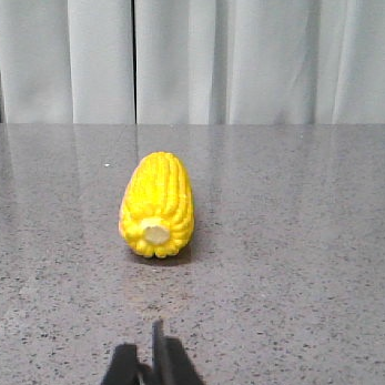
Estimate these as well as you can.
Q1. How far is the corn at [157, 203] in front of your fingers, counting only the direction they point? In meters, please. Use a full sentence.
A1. The axial distance from the jaws to the corn at [157, 203] is 0.244 m.

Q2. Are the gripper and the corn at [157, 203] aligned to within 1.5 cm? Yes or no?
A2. No.

